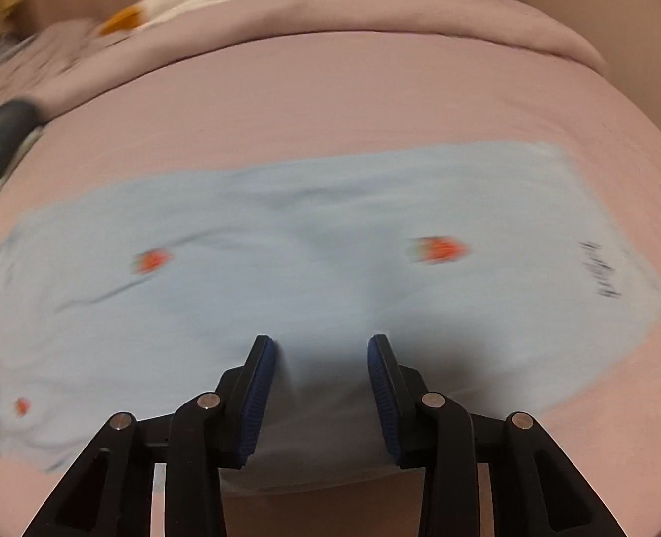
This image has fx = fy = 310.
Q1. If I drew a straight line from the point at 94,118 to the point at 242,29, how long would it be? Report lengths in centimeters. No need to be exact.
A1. 27 centimeters

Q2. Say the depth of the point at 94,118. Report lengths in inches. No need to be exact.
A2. 13 inches

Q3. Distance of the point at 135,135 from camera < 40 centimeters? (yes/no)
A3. Yes

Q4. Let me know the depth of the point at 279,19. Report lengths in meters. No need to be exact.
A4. 0.35 meters

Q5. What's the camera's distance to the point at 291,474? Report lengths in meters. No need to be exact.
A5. 0.09 meters

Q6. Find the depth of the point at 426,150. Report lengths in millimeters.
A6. 188 millimeters

